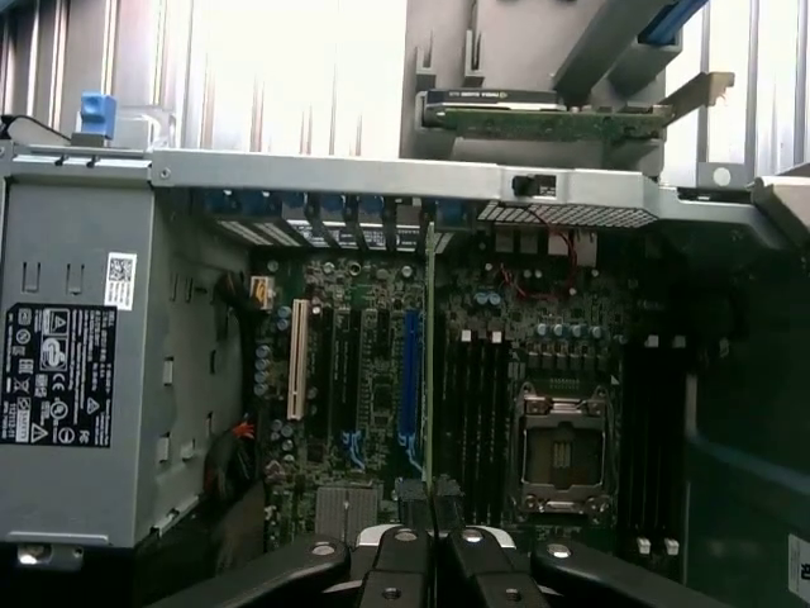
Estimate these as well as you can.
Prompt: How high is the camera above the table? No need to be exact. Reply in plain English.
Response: The camera is 375 millimetres above the table.

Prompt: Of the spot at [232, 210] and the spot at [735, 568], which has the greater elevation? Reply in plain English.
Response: The one that's higher is the spot at [232, 210].

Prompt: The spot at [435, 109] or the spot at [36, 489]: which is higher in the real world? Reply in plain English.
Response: The one that's higher is the spot at [36, 489].

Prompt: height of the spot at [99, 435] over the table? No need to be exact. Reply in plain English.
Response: Relative to the table, the height of the spot at [99, 435] is 144 millimetres.

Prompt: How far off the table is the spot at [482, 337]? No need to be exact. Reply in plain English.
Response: Measured up from the table, the spot at [482, 337] is at 22 millimetres.

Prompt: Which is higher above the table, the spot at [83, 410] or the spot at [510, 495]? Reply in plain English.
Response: The one that's higher is the spot at [83, 410].

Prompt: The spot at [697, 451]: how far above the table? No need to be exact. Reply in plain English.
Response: Measured up from the table, the spot at [697, 451] is at 15 millimetres.

